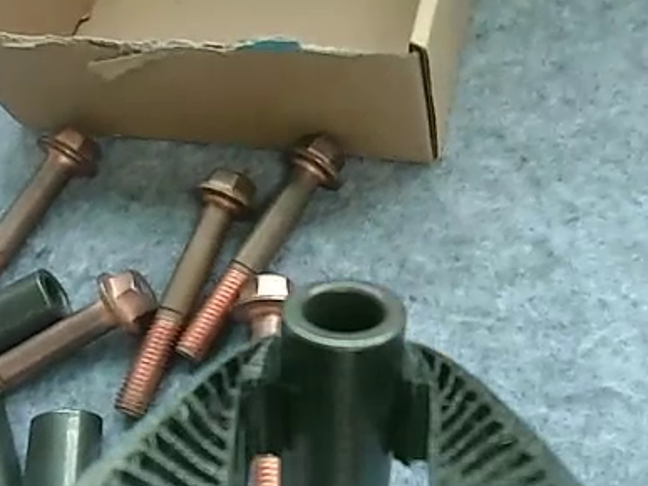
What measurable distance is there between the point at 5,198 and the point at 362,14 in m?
0.14

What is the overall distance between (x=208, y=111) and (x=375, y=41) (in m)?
0.07

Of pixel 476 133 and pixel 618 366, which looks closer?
pixel 618 366

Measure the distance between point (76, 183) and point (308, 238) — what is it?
0.279ft

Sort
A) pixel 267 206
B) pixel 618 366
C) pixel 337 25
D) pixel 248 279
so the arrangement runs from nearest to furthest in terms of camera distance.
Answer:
pixel 618 366 < pixel 248 279 < pixel 267 206 < pixel 337 25

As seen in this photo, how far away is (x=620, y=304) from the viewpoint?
198 millimetres

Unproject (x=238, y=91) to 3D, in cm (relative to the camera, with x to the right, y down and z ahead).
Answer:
(-2.5, -4.4, 21.9)

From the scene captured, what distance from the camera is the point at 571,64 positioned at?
24.0 centimetres

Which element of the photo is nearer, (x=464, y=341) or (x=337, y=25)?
(x=464, y=341)

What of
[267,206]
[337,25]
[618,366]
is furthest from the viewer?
[337,25]

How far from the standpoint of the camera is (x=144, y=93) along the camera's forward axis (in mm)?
232

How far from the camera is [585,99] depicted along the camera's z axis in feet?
0.76

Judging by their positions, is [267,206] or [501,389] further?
[267,206]

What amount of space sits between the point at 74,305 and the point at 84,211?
0.03m

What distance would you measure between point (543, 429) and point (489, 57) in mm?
125

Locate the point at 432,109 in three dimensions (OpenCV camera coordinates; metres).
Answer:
(0.031, -0.037, 0.209)

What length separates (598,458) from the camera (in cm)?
18.0

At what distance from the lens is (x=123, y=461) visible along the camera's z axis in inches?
3.70

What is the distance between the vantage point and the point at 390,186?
23.1 cm

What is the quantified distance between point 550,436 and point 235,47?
0.13m

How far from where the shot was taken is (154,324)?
0.707ft

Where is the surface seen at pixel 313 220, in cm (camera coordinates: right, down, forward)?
(-0.3, -0.7, 23.1)

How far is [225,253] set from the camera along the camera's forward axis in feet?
0.76
